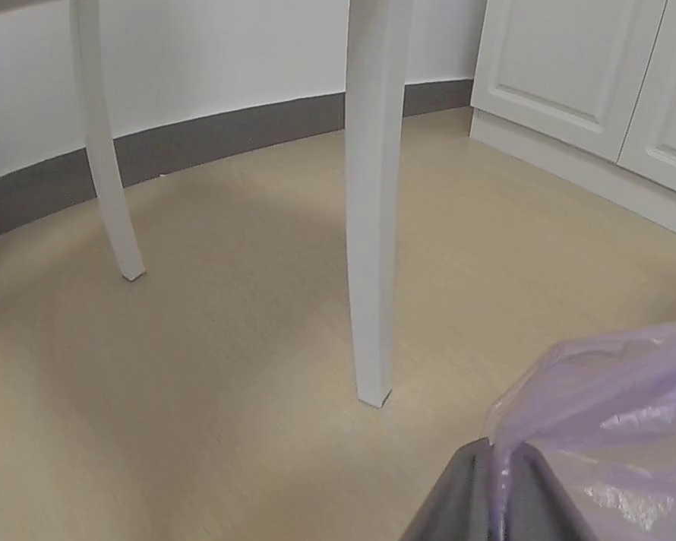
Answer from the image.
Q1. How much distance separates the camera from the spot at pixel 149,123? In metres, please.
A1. 0.715 m

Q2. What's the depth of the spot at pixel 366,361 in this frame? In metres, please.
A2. 0.338 m

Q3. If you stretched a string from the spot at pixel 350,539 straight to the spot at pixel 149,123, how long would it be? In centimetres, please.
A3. 72.5 cm

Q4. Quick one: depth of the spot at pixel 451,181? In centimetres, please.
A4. 73.8 cm

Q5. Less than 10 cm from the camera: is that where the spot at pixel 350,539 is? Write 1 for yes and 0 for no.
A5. 0

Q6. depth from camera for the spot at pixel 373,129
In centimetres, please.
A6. 21.5 cm

